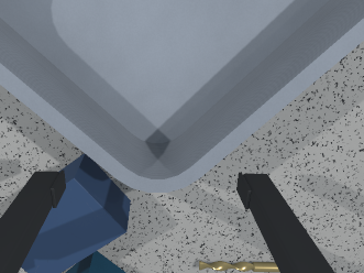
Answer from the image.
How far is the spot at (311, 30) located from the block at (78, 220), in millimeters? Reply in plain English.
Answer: The estimated distance from the block at (78, 220) to the spot at (311, 30) is 156 mm.
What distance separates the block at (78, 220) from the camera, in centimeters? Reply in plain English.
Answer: The camera sees the block at (78, 220) at a depth of 17.2 cm.
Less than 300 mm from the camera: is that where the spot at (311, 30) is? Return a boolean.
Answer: true
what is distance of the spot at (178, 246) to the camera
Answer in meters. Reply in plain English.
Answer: From the viewpoint of this photo, the spot at (178, 246) is 0.225 m away.
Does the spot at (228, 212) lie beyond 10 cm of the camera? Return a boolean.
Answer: true
